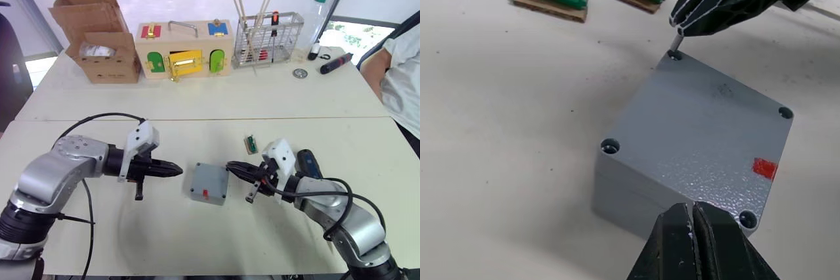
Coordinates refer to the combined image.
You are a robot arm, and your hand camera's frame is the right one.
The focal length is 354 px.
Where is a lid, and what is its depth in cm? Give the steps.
Pixel: (706, 136)
Edges: (631, 99), (774, 171)
Apparent size = √((774 − 631)² + (171 − 99)²) = 160 px
Actual size ≈ 7.0 cm
Distance = focal length × actual size / apparent size = 354 × 7.0 / 160 = 15.5 cm
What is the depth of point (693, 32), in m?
0.168
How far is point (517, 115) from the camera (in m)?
0.204
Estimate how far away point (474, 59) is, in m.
0.219
